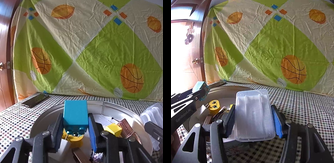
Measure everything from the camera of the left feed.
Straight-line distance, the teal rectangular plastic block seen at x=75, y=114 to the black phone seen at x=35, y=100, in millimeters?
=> Approximately 382 millimeters.
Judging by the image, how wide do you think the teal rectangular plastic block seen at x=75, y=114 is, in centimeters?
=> About 3.1 centimeters, judging by the image.
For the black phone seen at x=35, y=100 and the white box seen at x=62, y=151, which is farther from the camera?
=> The black phone is the more distant one.
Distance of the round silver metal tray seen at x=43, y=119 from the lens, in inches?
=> Somewhere near 8.5 inches.
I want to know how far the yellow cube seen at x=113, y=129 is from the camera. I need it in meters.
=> It's about 0.164 meters away.
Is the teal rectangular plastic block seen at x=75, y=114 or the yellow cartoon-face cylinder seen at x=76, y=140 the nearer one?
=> the teal rectangular plastic block
